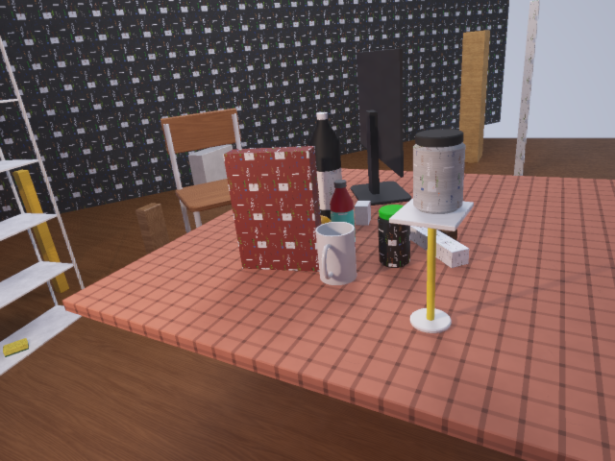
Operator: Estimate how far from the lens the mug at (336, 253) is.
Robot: 88.5 centimetres
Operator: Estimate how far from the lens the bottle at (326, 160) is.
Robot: 119.2 centimetres
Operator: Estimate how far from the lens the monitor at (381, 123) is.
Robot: 130.2 centimetres
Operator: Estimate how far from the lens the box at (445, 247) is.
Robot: 94.9 centimetres
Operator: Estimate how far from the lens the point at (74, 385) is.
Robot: 163.2 centimetres
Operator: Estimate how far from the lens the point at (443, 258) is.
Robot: 96.1 centimetres
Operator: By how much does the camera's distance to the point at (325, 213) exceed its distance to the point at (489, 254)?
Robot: 27.1 centimetres
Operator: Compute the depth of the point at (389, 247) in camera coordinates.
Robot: 94.1 centimetres
